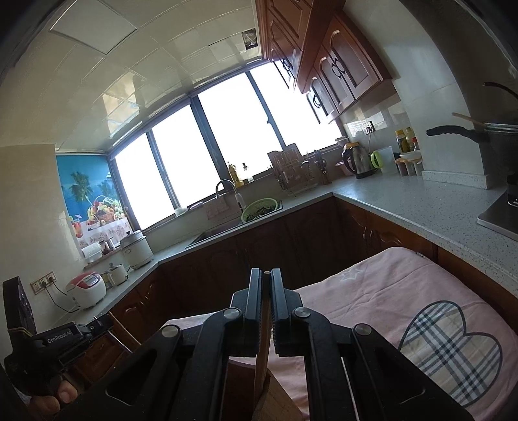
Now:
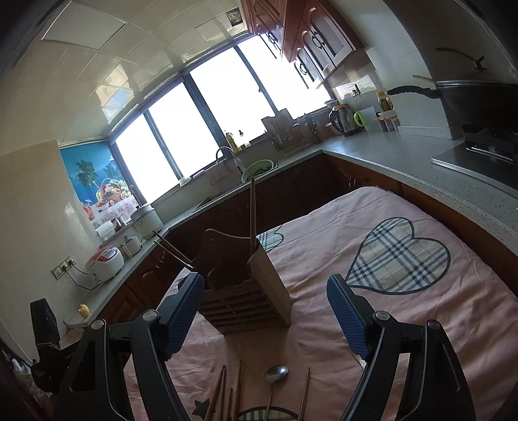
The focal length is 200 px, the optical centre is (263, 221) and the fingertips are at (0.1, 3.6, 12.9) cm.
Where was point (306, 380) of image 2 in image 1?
out of view
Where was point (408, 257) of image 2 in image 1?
[460, 363]
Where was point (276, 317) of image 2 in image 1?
out of view
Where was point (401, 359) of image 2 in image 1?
out of view
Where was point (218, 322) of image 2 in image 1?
out of view
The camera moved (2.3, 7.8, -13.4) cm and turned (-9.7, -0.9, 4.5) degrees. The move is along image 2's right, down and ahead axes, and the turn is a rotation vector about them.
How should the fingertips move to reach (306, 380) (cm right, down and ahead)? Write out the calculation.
In image 1: out of view, so can't triangulate
Depth by eye: about 18.3 cm
Right of the camera: about 5.3 cm
Down from the camera: about 19.4 cm
From the fingertips = (right, down, depth) - fingertips = (5.3, 19.4, 18.3) - (0.1, 3.6, 12.9) = (5.2, 15.8, 5.4) cm
Between the fingers? no
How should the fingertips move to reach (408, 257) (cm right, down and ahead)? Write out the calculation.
In image 1: (460, 363)
Lens distortion: too large to triangulate
Depth by eye: about 25.1 cm
Right of the camera: about 23.1 cm
Down from the camera: about 5.7 cm
From the fingertips = (right, down, depth) - fingertips = (23.1, 5.7, 25.1) - (0.1, 3.6, 12.9) = (23.0, 2.1, 12.2) cm
Between the fingers? no
